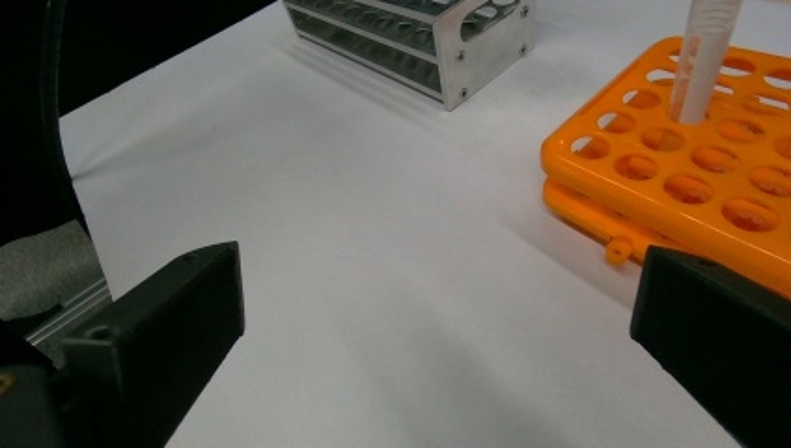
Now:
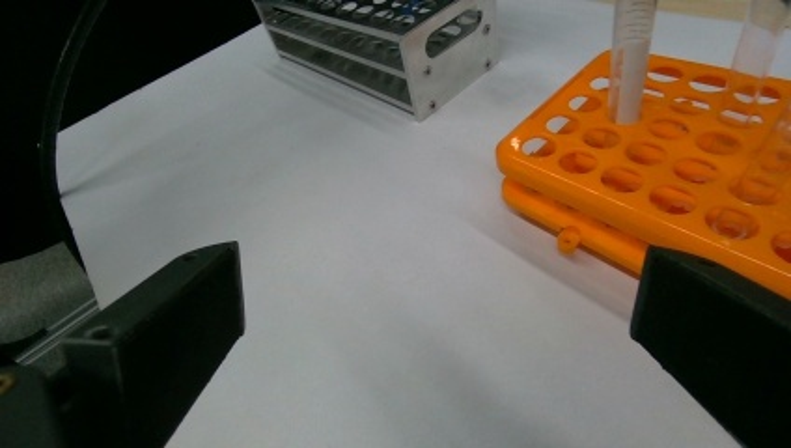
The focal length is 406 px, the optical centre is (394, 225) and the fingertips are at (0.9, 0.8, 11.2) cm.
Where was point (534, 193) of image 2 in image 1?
[580, 196]
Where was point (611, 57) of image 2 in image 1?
[679, 47]
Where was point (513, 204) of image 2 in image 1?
[555, 207]
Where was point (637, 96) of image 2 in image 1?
[707, 92]
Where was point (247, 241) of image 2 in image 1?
[260, 236]
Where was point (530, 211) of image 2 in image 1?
[574, 216]
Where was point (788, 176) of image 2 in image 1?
out of view
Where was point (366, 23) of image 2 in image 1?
[396, 2]
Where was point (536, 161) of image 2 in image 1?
[588, 164]
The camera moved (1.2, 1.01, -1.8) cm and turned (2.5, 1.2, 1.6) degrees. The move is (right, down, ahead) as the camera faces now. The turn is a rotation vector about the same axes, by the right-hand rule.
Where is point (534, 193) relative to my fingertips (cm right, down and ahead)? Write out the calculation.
In image 1: (580, 196)
Lens distortion: small
Corrected for the turn = (580, 196) rotated by (-2.5, -1.2, -1.6) degrees = (569, 209)
Shift in x = 569 - 534 = 35 px
Pixels from centre = 569 - 394 = 175 px
Depth = (focal length * move right - pixels from centre * move ahead) / shift = (406 * 1.2 - 175 * (-1.8)) / 35 = (487.2 - (-315)) / 35 = 802.2 / 35 = 22.9 cm
Right of the camera = (x - centre x) * depth / focal length = (534 - 394) * 22.9 / 406 = 7.9 cm
Down from the camera = (y - centre y) * depth / focal length = (193 - 225) * 22.9 / 406 = -1.8 cm
Offset = (right, down, depth) - fingertips = (7.9, -1.8, 22.9) - (0.9, 0.8, 11.2) = (7.0, -2.6, 11.7) cm
Between the fingers? no
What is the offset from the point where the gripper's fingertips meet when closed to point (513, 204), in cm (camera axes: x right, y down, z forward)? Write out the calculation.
In image 1: (555, 207)
Lens distortion: small
Corrected for the turn = (555, 207) rotated by (-2.5, -1.2, -1.6) degrees = (545, 220)
Shift in x = 545 - 513 = 32 px
Pixels from centre = 545 - 394 = 151 px
Depth = (focal length * move right - pixels from centre * move ahead) / shift = (406 * 1.2 - 151 * (-1.8)) / 32 = (487.2 - (-271.8)) / 32 = 759 / 32 = 23.7 cm
Right of the camera = (x - centre x) * depth / focal length = (513 - 394) * 23.7 / 406 = 6.9 cm
Down from the camera = (y - centre y) * depth / focal length = (204 - 225) * 23.7 / 406 = -1.2 cm
Offset = (right, down, depth) - fingertips = (6.9, -1.2, 23.7) - (0.9, 0.8, 11.2) = (6.0, -2.0, 12.5) cm
Between the fingers? no
